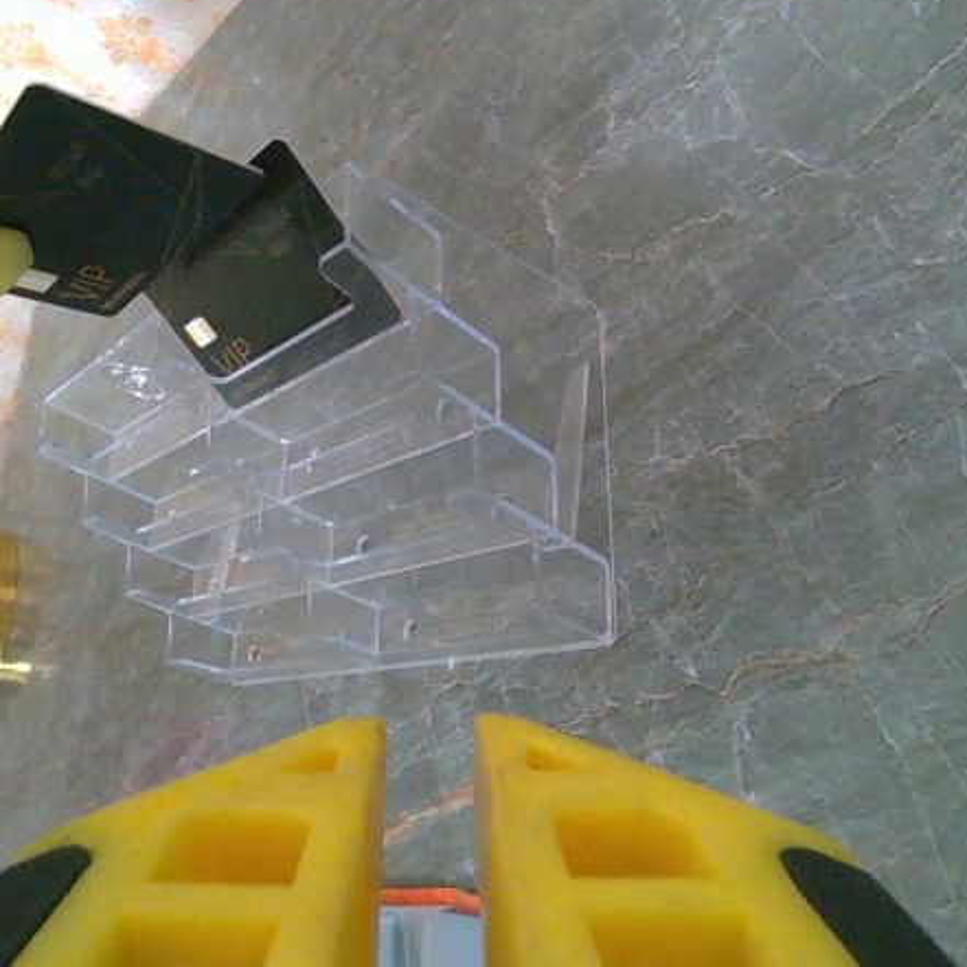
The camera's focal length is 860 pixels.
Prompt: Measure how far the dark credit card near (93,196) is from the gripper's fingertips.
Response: About 16.4cm from the dark credit card near (93,196).

